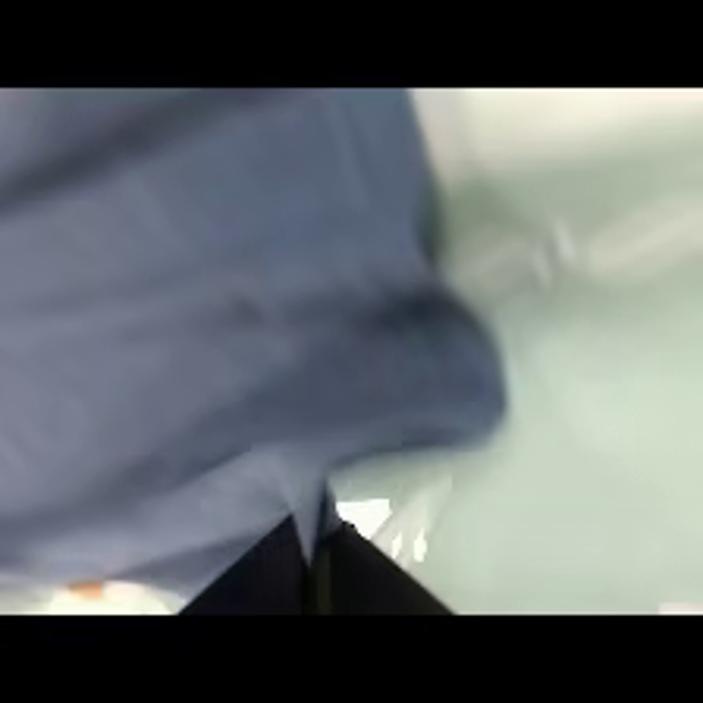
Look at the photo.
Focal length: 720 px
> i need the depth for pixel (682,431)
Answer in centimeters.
16.5 centimeters.
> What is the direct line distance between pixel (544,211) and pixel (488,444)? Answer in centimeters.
6.6 centimeters.
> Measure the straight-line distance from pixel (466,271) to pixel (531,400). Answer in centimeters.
3.7 centimeters.
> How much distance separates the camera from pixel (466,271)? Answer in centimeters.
17.8 centimeters.
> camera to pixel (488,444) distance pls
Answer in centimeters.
19.8 centimeters.
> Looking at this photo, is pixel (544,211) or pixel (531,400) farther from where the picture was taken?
Pixel (531,400).
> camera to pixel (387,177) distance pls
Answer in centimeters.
17.8 centimeters.
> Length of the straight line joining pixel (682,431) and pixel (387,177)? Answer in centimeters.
9.2 centimeters.
